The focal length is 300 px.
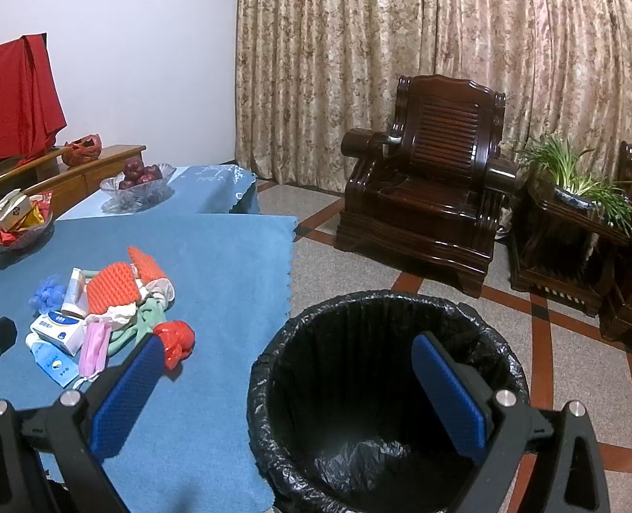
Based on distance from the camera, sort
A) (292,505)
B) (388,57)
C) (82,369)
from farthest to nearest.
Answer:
(388,57) → (82,369) → (292,505)

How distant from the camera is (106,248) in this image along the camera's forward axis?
1.930ft

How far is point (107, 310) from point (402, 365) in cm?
47.7

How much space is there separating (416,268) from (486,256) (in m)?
0.386

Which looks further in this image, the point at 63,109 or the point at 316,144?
the point at 316,144

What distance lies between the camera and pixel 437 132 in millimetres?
1604

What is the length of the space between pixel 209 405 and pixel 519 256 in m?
1.603

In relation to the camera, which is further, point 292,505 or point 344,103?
point 344,103

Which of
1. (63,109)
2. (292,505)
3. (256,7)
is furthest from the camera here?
(256,7)

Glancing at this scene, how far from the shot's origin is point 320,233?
1759 mm

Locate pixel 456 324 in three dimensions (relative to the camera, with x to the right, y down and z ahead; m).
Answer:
(0.205, 0.098, 0.394)

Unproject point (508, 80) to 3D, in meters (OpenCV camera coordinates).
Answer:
(1.243, -1.085, 1.346)

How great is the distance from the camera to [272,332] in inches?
16.39

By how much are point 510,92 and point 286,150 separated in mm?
1836

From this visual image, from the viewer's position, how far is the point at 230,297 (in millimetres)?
475

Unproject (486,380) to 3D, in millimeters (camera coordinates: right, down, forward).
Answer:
(239, 169, 338)

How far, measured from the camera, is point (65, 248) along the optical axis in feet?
1.894

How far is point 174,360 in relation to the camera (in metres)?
0.310

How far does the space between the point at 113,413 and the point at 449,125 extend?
1.922 meters

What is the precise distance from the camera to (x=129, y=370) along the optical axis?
0.079 meters

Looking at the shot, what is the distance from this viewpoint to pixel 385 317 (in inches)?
17.19

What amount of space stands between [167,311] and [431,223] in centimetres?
116.3

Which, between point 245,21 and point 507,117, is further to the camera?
point 245,21
